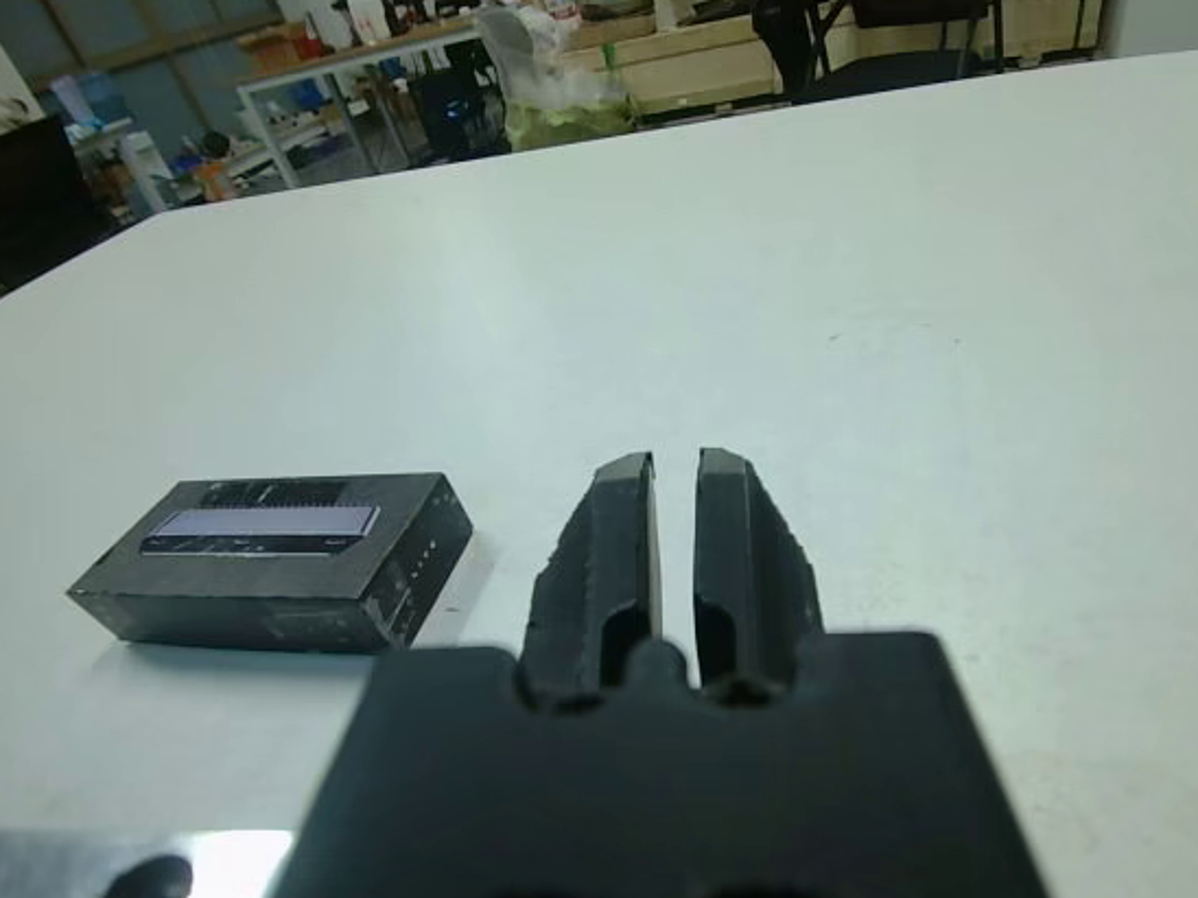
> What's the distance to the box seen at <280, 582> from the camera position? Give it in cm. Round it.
It's 19 cm away.
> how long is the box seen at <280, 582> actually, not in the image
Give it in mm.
124 mm or so.
